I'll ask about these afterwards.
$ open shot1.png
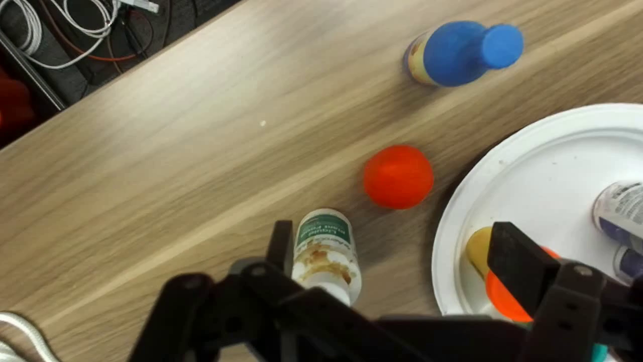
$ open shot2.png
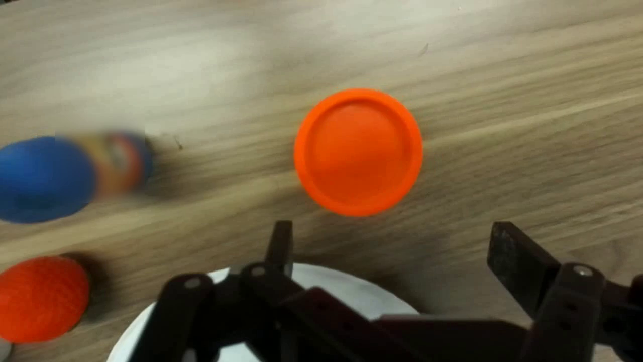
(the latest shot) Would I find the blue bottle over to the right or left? left
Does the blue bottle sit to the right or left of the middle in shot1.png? right
